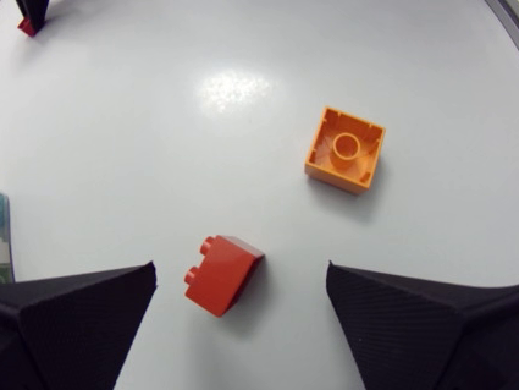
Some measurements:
breadth of the red sloped plastic brick:
0.8 inches
